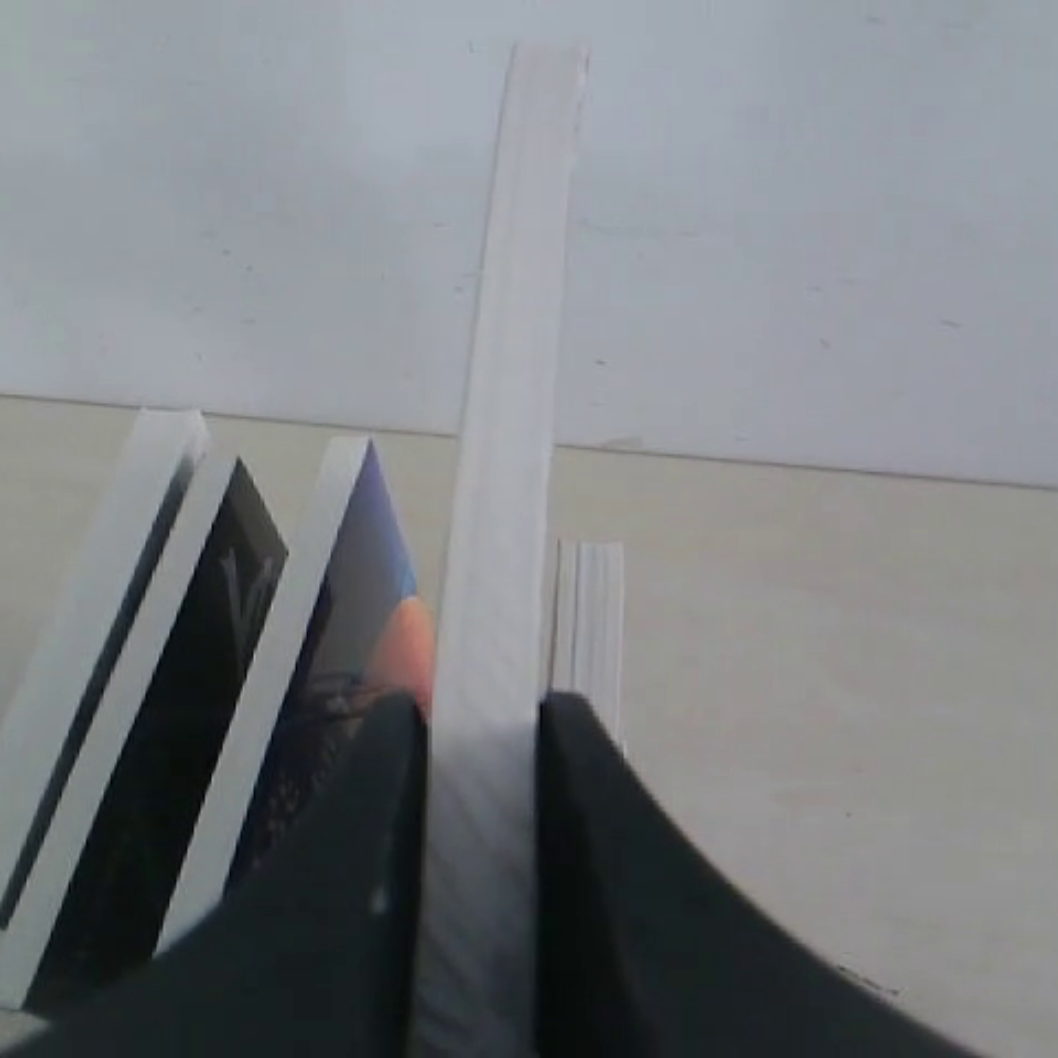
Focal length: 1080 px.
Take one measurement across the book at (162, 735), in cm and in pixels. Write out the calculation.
True size ≈ 14.2 cm
Edges: (48, 1012), (261, 499)
Size in pixels = sqrt((261 - 48)^2 + (1012 - 499)^2) = 555 px
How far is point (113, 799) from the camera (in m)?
0.256
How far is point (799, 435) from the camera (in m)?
0.527
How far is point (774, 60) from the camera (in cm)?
36.9
